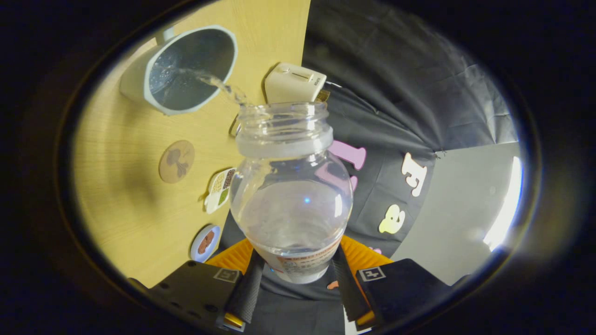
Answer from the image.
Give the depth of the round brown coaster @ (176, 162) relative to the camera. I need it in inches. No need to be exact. 7 inches
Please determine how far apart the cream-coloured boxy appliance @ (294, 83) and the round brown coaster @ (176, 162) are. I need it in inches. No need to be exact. 14 inches
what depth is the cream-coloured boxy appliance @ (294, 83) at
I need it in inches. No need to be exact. 13 inches
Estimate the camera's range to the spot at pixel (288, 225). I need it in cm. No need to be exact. 7 centimetres
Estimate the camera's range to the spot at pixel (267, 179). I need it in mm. 66 millimetres
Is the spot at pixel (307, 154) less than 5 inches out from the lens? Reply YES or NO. YES
